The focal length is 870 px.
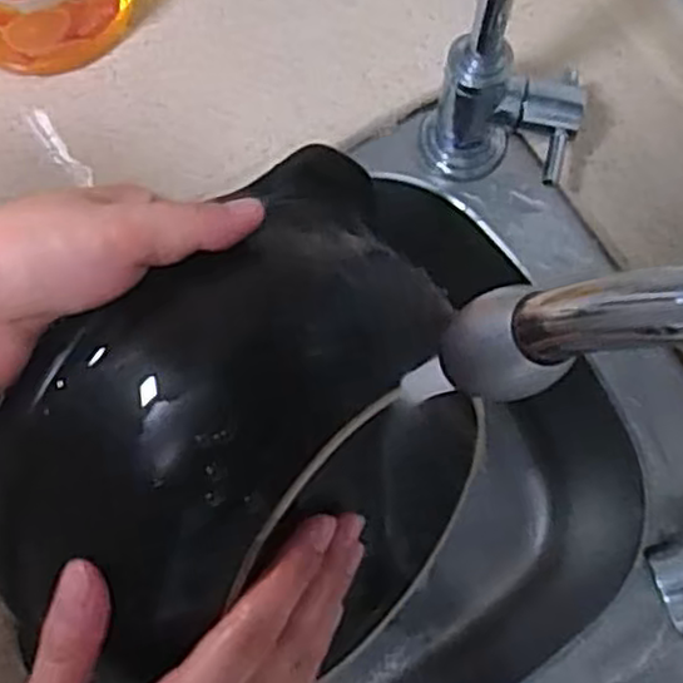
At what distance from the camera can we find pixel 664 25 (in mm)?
514

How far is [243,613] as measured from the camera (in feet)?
0.943

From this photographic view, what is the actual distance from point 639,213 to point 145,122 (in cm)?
29.8

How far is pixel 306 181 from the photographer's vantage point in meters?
0.367

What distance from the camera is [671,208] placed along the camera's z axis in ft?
1.669

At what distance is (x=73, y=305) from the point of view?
0.295m

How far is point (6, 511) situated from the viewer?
0.341m

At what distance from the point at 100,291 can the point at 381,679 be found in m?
0.395

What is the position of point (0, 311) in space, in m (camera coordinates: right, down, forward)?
(-0.114, -0.010, 0.286)

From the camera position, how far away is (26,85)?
0.519 metres

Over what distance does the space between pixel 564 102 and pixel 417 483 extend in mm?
222

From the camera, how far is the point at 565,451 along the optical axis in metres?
0.585

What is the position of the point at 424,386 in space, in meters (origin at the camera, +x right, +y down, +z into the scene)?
(0.029, 0.016, 0.312)

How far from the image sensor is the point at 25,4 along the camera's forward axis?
44.8 cm

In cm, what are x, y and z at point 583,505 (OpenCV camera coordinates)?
(15.4, 10.4, 56.5)
